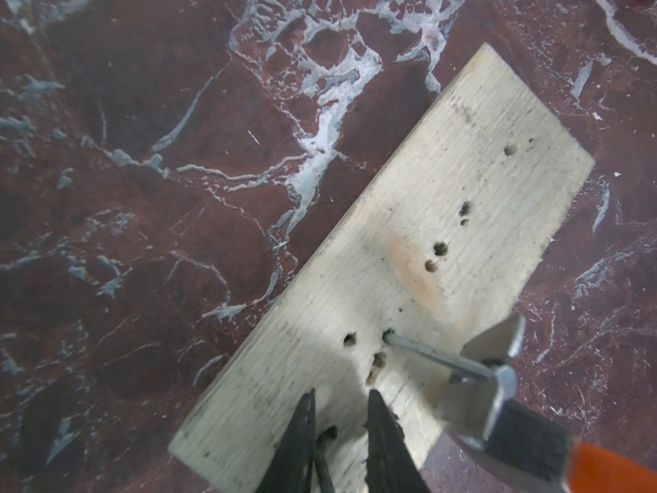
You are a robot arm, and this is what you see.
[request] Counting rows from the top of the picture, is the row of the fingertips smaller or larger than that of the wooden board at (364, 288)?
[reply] larger
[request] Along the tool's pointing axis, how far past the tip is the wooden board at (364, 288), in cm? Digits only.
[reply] 2.6
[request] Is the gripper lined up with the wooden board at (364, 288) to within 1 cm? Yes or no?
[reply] no
